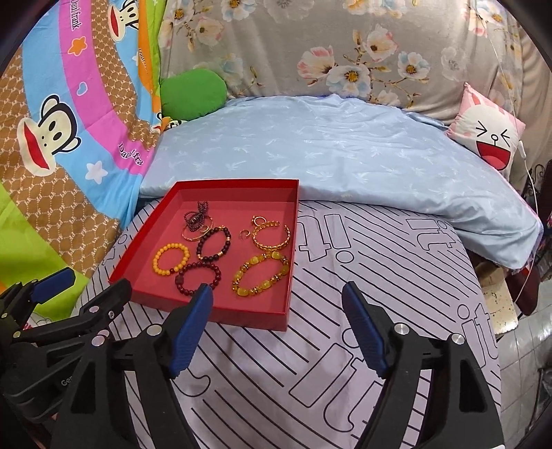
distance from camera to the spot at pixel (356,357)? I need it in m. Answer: about 0.188 meters
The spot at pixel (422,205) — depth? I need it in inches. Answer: about 13.2 inches
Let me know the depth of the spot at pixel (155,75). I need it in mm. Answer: about 629 millimeters
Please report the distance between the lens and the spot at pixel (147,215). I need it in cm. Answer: about 38.7 centimeters
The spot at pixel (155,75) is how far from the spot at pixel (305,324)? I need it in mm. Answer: about 1050 millimeters
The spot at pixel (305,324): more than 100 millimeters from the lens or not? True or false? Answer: true
